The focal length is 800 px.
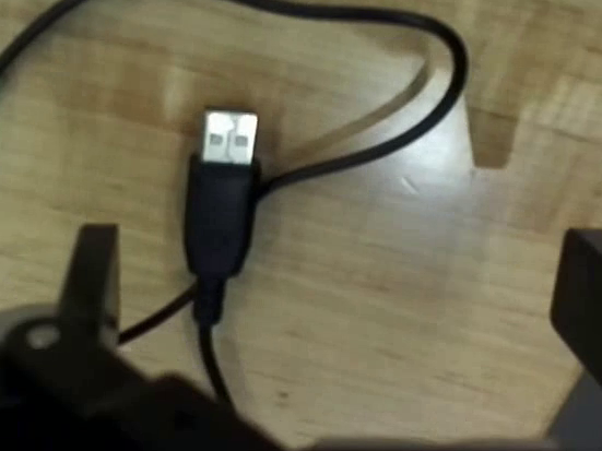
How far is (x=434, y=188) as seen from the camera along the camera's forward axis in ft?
0.640

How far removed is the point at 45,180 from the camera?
19.1cm

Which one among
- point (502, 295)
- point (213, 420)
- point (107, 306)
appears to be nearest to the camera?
point (213, 420)

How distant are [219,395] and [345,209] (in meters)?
0.066

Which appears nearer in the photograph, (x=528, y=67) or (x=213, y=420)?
(x=213, y=420)

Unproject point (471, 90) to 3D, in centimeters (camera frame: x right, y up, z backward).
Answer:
(3.7, 3.0, -18.3)

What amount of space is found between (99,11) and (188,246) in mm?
58

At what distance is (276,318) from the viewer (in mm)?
214

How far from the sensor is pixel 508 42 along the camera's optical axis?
0.583ft

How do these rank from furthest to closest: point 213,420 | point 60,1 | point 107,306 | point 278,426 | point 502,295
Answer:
1. point 278,426
2. point 502,295
3. point 60,1
4. point 107,306
5. point 213,420

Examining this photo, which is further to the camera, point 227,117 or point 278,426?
point 278,426

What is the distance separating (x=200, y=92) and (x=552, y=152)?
81 mm

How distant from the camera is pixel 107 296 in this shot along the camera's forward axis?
0.128 meters

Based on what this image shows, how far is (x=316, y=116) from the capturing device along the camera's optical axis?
0.185m

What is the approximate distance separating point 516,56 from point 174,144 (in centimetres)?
7.9

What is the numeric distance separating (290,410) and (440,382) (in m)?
0.042

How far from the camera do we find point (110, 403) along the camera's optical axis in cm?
9.2

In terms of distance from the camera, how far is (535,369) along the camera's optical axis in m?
0.223

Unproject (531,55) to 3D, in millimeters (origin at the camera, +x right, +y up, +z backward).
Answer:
(49, 37, -179)

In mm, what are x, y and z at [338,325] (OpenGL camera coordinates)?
(9, -26, -215)

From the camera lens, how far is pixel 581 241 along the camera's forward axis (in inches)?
6.29

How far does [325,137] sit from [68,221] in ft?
0.222

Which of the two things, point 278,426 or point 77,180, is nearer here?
point 77,180
